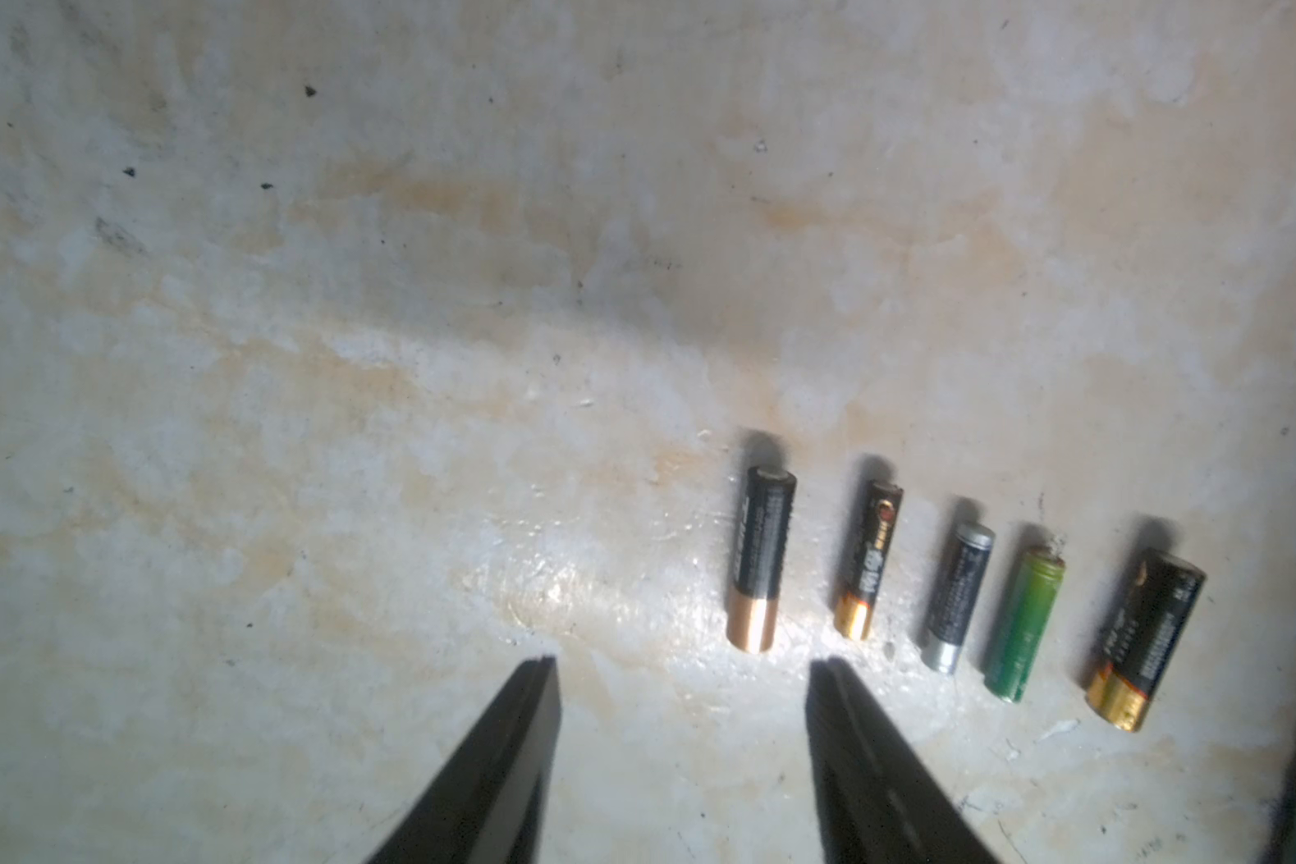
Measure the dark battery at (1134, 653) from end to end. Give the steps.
True size: about 5.0 cm
Opposite edges: (1106, 719), (1177, 558)
Size in the image = sqrt((1177 - 1106)^2 + (719 - 558)^2) = 176 px
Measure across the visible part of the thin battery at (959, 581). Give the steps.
True size: about 4.3 cm
Opposite edges: (933, 669), (977, 524)
Size in the image = sqrt((977 - 933)^2 + (669 - 524)^2) = 152 px
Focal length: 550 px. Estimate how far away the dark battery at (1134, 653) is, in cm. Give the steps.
Distance = focal length * true size / size in the image = 550 * 5.0 / 176 = 15.6 cm
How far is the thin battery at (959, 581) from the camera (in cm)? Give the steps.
Distance = focal length * true size / size in the image = 550 * 4.3 / 152 = 15.6 cm
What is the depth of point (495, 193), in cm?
14.8
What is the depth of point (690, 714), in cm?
17.3
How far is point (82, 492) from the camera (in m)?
0.161
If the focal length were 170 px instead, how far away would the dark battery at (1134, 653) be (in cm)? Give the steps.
Distance = focal length * true size / size in the image = 170 * 5.0 / 176 = 4.8 cm
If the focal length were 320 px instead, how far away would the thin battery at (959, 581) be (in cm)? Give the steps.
Distance = focal length * true size / size in the image = 320 * 4.3 / 152 = 9.1 cm
